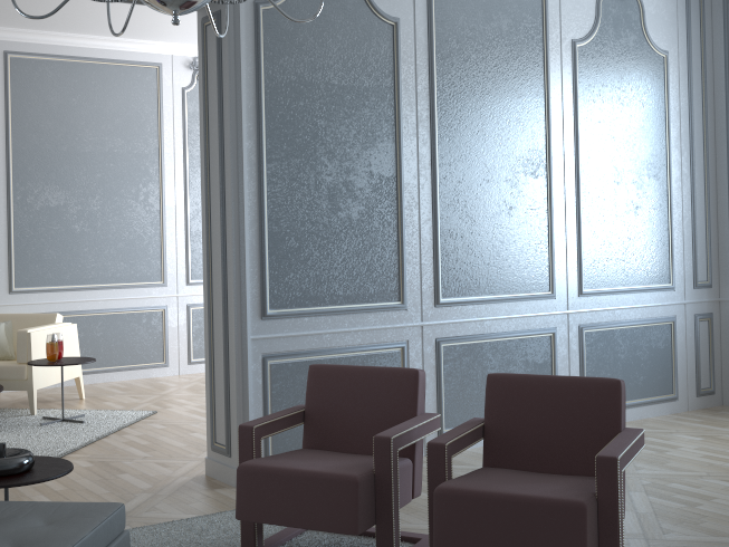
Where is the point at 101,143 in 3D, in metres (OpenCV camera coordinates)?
(-2.10, -1.03, 7.74)

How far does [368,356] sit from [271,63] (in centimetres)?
147

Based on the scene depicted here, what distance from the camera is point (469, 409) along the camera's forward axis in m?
5.17

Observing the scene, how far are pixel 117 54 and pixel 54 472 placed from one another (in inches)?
214

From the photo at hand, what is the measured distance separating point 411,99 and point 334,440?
2.00m

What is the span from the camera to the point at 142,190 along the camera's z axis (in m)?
7.95

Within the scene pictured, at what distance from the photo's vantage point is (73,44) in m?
7.58

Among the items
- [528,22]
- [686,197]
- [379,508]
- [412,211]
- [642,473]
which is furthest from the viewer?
[686,197]

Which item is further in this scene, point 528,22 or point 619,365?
point 619,365

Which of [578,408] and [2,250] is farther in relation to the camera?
[2,250]

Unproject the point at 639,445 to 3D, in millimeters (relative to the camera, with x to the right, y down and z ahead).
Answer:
(848, 533, 3154)

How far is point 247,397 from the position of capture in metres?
4.42

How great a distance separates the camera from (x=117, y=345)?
25.8ft

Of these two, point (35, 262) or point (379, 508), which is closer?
point (379, 508)

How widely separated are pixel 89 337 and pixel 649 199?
4.33m

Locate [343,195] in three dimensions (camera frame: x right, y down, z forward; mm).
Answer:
(-102, -370, 4703)

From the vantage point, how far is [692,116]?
6.17 m

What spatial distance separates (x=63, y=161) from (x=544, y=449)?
538 centimetres

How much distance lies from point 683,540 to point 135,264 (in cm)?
534

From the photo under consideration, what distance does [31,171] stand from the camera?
7.42 metres

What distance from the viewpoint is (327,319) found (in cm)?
466

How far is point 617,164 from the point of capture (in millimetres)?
5805

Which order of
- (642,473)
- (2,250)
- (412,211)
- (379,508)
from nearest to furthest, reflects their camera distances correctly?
1. (379,508)
2. (642,473)
3. (412,211)
4. (2,250)
